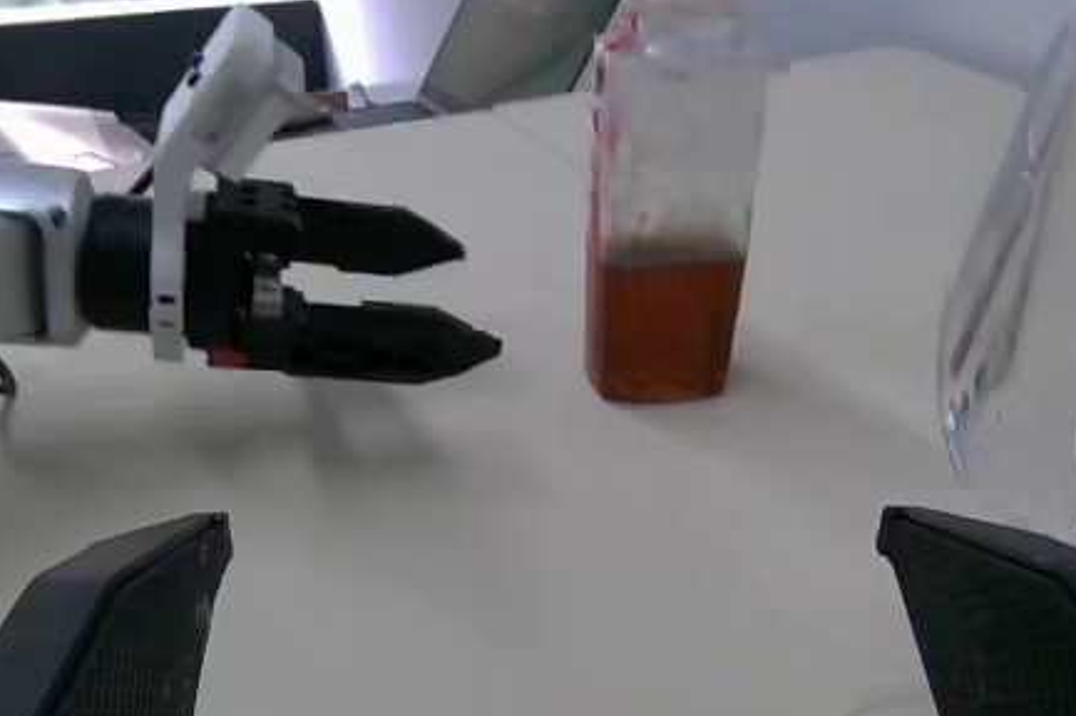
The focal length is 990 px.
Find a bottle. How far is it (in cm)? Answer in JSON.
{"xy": [679, 78], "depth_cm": 34.0}
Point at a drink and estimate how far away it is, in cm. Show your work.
Position in the image: (662, 294)
Edge pixels: (667, 239), (667, 401)
Span in the image = 401 - 239 = 162 px
True span ≈ 6.9 cm
Depth = focal length × true span / span in the image = 990 × 6.9 / 162 = 42.2 cm
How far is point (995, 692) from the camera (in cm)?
8.2
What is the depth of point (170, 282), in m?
0.35
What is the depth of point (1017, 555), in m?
0.08
